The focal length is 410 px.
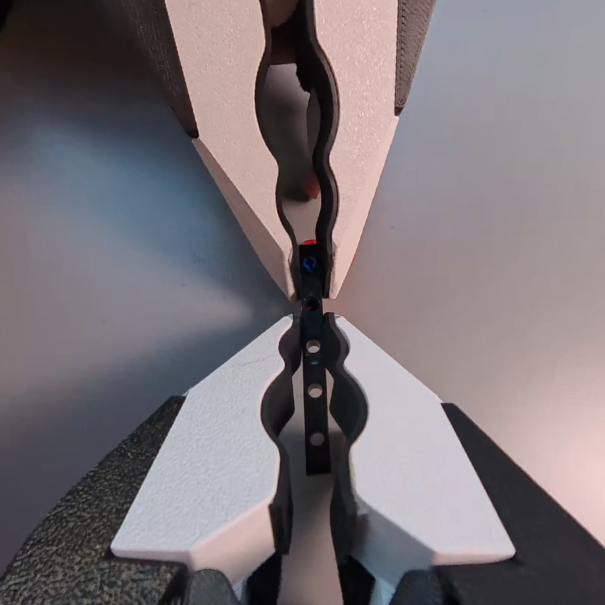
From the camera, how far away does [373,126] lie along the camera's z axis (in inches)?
5.36

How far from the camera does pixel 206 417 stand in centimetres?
8.8

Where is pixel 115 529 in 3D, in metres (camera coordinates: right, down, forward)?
(-0.030, 0.038, 0.063)

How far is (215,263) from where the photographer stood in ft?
0.593

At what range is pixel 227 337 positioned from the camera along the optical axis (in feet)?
0.551

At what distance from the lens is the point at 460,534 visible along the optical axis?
6.0 cm

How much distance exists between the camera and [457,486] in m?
0.069

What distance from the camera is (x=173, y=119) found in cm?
21.0

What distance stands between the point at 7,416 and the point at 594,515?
227 mm

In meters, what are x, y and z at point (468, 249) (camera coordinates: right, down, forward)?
(0.075, -0.022, 0.185)

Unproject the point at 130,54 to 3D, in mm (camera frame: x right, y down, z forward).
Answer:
(-84, -118, 225)

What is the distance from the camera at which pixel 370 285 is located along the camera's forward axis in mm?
178

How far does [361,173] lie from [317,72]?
0.105ft

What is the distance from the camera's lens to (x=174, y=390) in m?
0.159
